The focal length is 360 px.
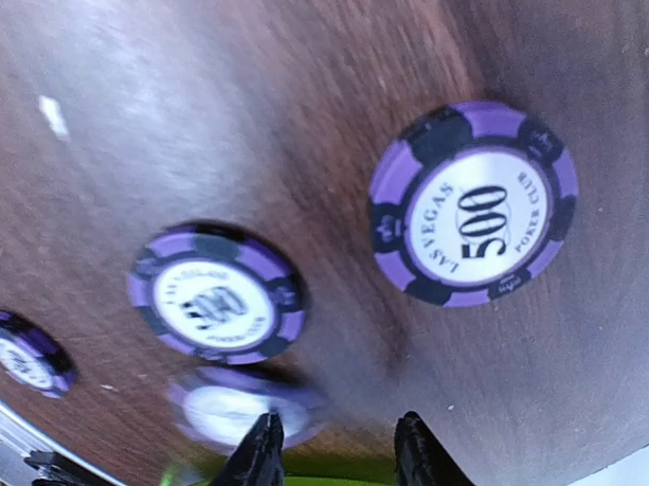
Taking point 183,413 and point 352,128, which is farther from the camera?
point 183,413

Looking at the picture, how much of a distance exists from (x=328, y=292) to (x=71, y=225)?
60 millimetres

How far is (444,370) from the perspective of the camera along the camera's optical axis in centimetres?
9.3

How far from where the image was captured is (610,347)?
0.09m

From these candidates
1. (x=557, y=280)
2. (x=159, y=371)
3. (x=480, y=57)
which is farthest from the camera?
(x=159, y=371)

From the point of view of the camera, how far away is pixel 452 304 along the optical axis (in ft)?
0.23

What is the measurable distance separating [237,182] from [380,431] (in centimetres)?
9.9

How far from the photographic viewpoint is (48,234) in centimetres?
6.9

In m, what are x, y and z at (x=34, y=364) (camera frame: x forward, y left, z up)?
(0.090, 0.099, -0.042)

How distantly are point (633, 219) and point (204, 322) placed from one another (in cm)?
10.6

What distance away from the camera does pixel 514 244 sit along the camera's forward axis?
60 millimetres

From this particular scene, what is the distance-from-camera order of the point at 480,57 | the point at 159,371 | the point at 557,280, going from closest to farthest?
the point at 480,57, the point at 557,280, the point at 159,371

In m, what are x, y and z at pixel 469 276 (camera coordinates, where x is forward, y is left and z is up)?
(0.065, -0.028, -0.007)

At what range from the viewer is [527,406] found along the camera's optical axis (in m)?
0.11

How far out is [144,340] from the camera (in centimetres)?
8.8

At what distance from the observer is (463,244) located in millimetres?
61

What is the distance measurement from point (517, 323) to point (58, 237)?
11.6 cm

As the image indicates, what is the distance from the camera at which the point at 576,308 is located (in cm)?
8.1

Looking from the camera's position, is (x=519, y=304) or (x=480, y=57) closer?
(x=480, y=57)

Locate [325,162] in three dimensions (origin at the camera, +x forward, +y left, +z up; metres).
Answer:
(0.060, 0.000, 0.014)

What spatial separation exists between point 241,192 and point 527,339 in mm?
83

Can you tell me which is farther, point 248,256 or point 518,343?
point 518,343

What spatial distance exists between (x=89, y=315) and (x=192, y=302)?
3.8cm
